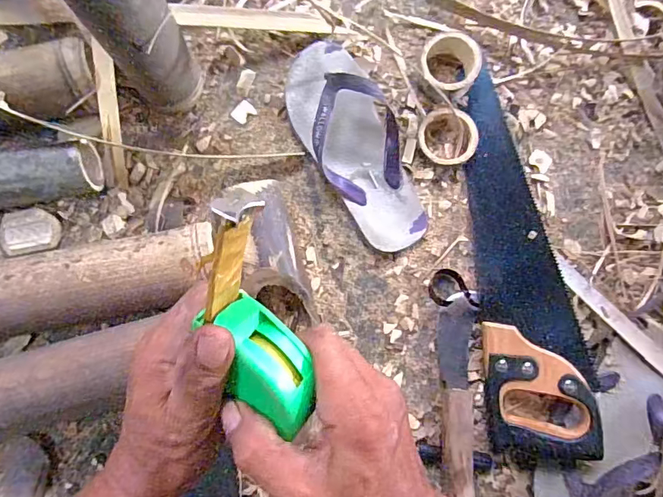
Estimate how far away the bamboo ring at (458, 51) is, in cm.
54.1
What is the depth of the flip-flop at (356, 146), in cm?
52.0
